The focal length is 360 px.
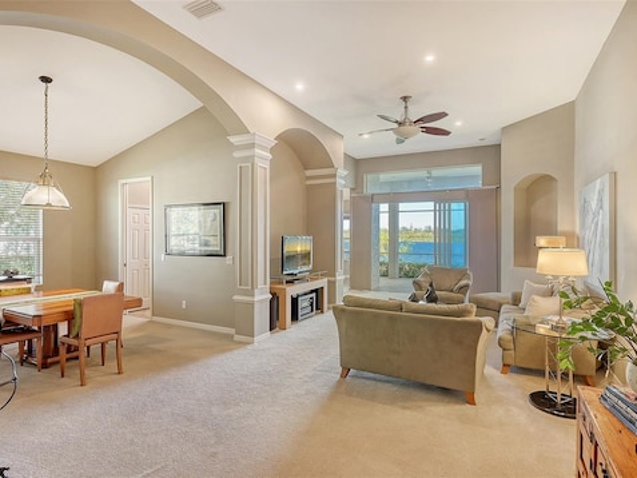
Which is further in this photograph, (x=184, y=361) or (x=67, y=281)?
(x=67, y=281)

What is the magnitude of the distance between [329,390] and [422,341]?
97 centimetres

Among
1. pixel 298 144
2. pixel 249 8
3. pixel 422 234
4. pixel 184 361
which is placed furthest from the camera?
pixel 422 234

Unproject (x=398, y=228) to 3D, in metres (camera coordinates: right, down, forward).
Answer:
(2.07, -0.26, 9.17)

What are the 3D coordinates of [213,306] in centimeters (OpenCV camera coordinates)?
(-161, 103, 559)

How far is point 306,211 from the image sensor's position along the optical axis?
7064mm

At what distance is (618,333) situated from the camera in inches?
54.0

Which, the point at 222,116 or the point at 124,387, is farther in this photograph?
the point at 222,116

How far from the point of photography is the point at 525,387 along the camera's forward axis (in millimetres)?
3283

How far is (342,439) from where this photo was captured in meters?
2.51

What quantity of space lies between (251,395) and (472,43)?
416 centimetres

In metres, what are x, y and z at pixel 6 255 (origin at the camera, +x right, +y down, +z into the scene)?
(-4.93, 0.26, 5.89)

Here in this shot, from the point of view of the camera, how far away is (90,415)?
2928 millimetres

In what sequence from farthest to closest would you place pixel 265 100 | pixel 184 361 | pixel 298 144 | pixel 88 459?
pixel 298 144
pixel 265 100
pixel 184 361
pixel 88 459

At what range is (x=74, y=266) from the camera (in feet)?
21.7

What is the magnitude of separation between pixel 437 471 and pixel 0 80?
235 inches

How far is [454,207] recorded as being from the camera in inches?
329

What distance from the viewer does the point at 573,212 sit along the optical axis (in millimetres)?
5500

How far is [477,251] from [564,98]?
361 cm

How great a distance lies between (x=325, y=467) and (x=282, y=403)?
922 mm

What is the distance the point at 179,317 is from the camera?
5.92 m

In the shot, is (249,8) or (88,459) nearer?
(88,459)

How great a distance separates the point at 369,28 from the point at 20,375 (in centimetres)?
498
